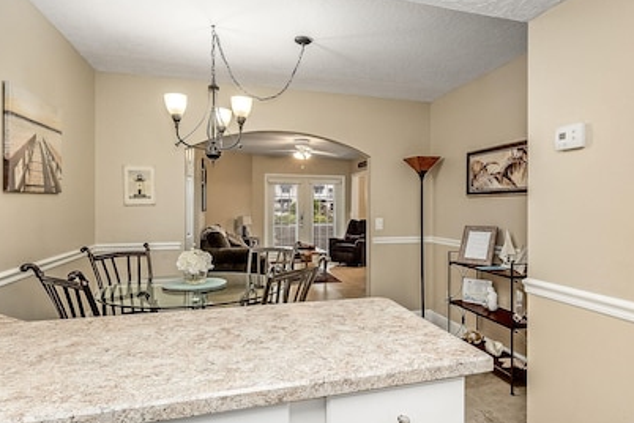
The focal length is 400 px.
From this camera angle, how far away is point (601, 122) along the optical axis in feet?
4.95

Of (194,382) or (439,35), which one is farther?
(439,35)

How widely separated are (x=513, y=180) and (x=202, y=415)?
2960 millimetres

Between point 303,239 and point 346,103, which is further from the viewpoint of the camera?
point 303,239

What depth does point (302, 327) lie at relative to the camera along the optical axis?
1340mm

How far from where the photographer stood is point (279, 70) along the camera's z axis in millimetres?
3592

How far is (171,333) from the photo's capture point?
4.27 ft

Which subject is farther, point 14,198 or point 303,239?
point 303,239

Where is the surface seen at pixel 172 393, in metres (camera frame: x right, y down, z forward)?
(-0.30, 0.39, 0.90)

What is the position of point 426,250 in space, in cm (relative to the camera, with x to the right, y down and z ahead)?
(129, 44, 455)

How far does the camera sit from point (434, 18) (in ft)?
8.23

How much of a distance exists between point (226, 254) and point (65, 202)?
1.78 meters

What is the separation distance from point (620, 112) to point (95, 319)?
2066mm

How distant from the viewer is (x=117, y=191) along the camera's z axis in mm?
3838

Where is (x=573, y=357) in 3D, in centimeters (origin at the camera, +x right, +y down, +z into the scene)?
(112, 63, 165)

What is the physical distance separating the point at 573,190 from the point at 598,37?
2.09ft

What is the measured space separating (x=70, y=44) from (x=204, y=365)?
306cm

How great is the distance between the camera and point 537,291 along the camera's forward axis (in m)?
1.86

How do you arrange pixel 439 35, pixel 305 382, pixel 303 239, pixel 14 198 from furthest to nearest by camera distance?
pixel 303 239
pixel 439 35
pixel 14 198
pixel 305 382

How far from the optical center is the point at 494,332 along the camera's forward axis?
3.40m

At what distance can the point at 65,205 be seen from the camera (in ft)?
10.2

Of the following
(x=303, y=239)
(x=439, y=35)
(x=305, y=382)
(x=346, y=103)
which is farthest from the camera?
(x=303, y=239)

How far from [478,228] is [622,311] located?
2.11 meters
